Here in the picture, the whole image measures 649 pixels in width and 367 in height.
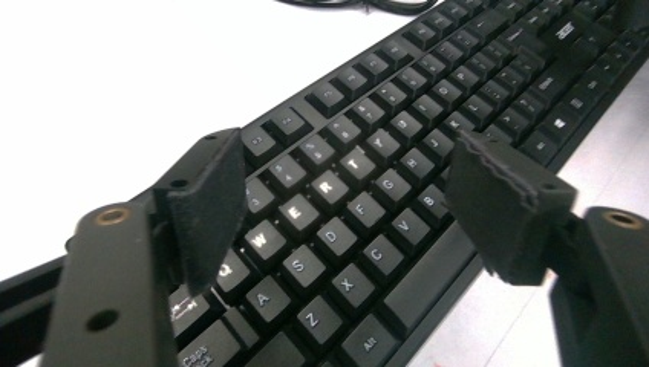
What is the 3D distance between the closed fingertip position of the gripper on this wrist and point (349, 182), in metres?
0.052

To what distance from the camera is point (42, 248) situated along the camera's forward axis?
0.147 m

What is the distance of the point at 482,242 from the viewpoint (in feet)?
0.299

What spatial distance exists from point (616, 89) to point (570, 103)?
1.84 inches

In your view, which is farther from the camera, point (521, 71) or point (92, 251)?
point (521, 71)

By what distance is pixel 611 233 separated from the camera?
6.4 centimetres

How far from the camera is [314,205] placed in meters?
0.151

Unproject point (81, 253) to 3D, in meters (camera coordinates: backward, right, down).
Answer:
(-0.064, -0.047, 0.013)

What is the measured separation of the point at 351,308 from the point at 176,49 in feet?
0.630

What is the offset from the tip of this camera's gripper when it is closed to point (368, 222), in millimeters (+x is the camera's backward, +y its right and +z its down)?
(-39, 14, 22)

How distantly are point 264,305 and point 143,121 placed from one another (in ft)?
0.414

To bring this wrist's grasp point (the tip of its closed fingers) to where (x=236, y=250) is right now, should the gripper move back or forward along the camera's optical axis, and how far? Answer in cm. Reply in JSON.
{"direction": "forward", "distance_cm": 2.9}

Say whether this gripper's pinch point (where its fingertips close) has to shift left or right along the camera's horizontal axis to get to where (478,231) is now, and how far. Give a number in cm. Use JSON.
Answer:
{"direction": "right", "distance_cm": 3.9}

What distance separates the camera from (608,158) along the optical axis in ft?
0.670

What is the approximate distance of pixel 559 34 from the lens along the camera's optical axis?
23.4cm

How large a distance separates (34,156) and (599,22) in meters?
0.375

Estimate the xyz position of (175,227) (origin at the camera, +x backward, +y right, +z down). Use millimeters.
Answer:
(-77, -35, 10)

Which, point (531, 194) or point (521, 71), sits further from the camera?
point (521, 71)

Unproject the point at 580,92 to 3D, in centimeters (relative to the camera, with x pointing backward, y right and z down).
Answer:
(-20.2, 15.7, -5.6)

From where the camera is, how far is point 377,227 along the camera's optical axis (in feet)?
0.491

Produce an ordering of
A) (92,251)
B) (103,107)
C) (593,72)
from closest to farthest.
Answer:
(92,251), (103,107), (593,72)

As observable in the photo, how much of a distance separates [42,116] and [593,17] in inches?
14.65

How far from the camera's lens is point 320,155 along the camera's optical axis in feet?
0.524

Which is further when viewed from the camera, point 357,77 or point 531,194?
point 357,77

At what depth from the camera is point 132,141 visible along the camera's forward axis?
0.177m

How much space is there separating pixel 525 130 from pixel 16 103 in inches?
11.15

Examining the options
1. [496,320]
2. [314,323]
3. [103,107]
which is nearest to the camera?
[314,323]
